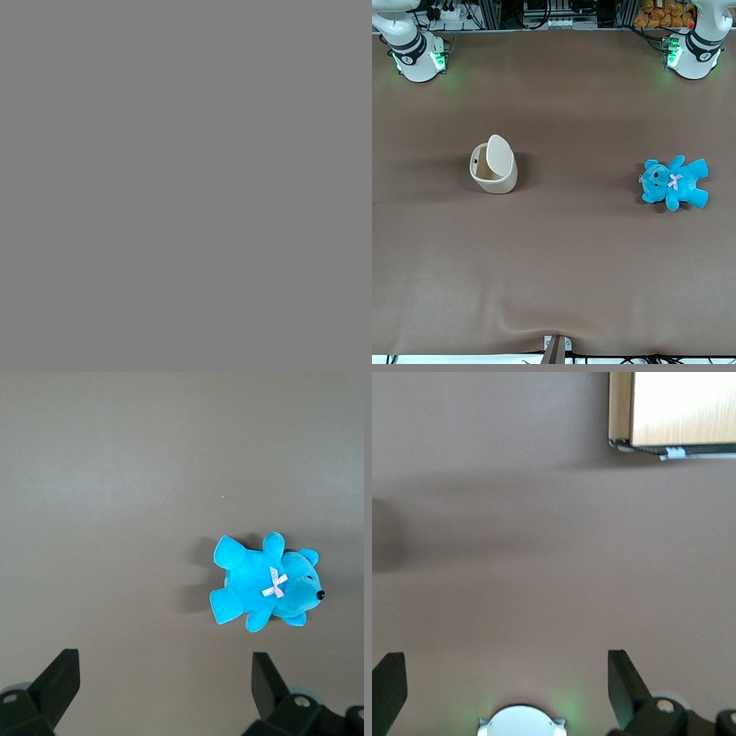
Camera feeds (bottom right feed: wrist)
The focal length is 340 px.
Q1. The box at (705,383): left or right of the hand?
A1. right

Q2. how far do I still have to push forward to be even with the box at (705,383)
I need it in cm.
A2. 26.3

